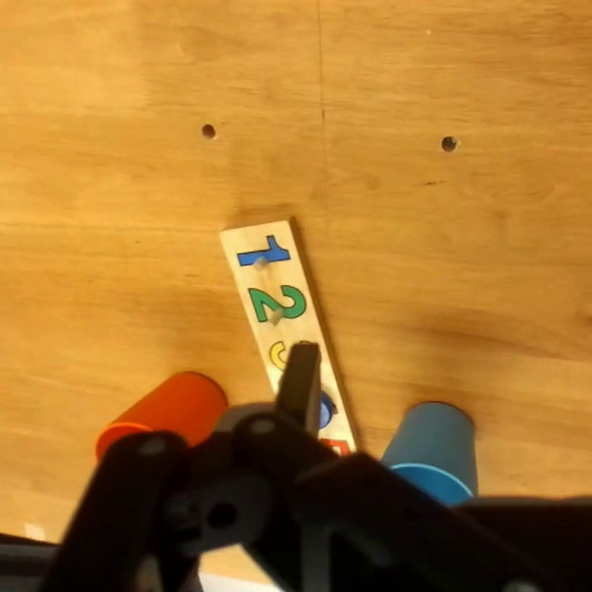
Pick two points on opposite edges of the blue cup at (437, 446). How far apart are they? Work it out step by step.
Real span ≈ 6.4 cm
Edge pixels: (401, 423), (477, 473)
Span in the image = √((477 - 401)² + (473 - 423)²) = 91 px
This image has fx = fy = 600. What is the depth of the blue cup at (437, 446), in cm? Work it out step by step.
Depth = focal length · real span / span in the image = 600 · 6.4 / 91 = 42.2 cm
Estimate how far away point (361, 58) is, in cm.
36.1
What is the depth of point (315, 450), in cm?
10.6
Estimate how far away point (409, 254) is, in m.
0.410
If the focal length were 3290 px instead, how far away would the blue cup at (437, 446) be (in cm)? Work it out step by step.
Depth = focal length · real span / span in the image = 3290 · 6.4 / 91 = 231.4 cm
